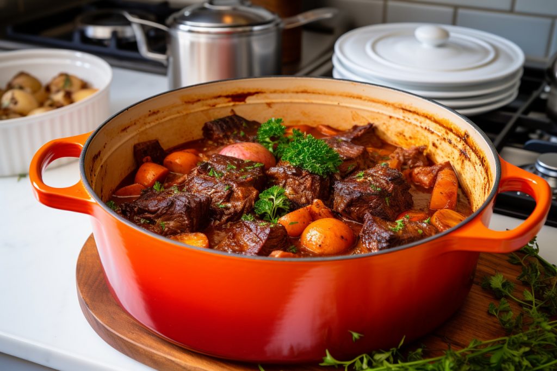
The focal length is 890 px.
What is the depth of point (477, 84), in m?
0.787
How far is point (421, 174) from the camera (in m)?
0.692
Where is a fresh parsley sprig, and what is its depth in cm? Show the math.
Pixel: (312, 155)
Edge pixels: (287, 146), (340, 165)
Span in the image = √((340 − 287)² + (165 − 146)²) = 56 px
Actual span ≈ 4.2 cm
Depth = focal length × actual span / span in the image = 890 × 4.2 / 56 = 66.8 cm
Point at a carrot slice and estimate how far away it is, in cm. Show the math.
Pixel: (444, 190)
Edge pixels: (440, 208), (450, 168)
Span in the image = √((450 − 440)² + (208 − 168)²) = 41 px
Actual span ≈ 3.0 cm
Depth = focal length × actual span / span in the image = 890 × 3.0 / 41 = 65.1 cm
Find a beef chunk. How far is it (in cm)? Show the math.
Pixel: (168, 211)
Edge pixels: (121, 210), (208, 211)
Span in the image = √((208 − 121)² + (211 − 210)²) = 87 px
Actual span ≈ 6.2 cm
Depth = focal length × actual span / span in the image = 890 × 6.2 / 87 = 63.4 cm
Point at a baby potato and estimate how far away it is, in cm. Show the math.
Pixel: (250, 153)
Edge pixels: (224, 146), (276, 159)
Span in the image = √((276 − 224)² + (159 − 146)²) = 54 px
Actual span ≈ 4.2 cm
Depth = focal length × actual span / span in the image = 890 × 4.2 / 54 = 69.2 cm
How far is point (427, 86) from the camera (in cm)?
77.7
